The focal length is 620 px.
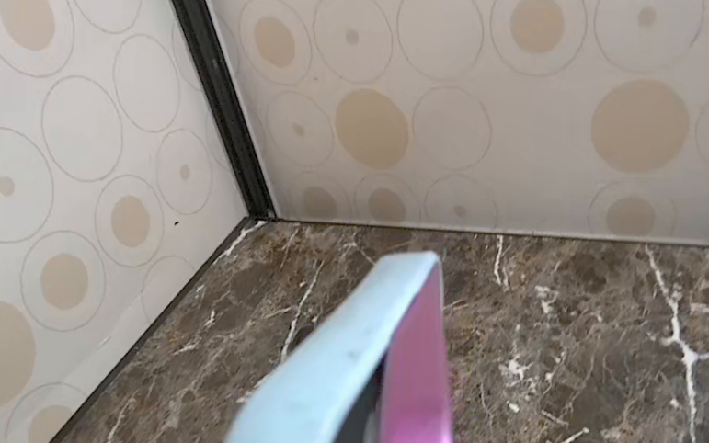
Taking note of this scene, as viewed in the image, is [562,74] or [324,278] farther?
[324,278]

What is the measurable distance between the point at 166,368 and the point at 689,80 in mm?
639

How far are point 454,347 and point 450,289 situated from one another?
91mm

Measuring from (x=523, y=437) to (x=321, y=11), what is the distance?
1.752ft

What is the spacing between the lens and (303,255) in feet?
2.70

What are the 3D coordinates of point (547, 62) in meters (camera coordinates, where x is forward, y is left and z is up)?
(0.714, -0.219, 0.160)

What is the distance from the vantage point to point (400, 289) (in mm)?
93

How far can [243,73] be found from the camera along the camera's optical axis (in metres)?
0.90

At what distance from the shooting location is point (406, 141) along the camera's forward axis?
844mm

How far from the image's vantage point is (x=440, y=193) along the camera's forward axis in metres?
0.86

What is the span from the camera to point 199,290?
0.82 meters

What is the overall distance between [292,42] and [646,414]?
0.60 meters

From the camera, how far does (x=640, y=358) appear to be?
55.1cm

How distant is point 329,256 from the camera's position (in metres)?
0.81

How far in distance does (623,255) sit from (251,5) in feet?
1.76

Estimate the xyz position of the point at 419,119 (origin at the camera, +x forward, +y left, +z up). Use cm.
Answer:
(82.2, -8.8, 11.5)

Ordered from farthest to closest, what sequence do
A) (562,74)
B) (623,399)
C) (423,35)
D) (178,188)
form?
(178,188) > (423,35) > (562,74) > (623,399)

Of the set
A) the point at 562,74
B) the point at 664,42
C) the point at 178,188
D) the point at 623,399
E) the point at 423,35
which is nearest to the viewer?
the point at 623,399

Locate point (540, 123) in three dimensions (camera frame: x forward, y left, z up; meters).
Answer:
(0.752, -0.225, 0.105)

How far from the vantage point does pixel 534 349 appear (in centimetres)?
59.4

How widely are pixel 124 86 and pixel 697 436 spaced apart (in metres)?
0.71

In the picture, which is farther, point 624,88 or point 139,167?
point 139,167

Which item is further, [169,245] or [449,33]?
[169,245]
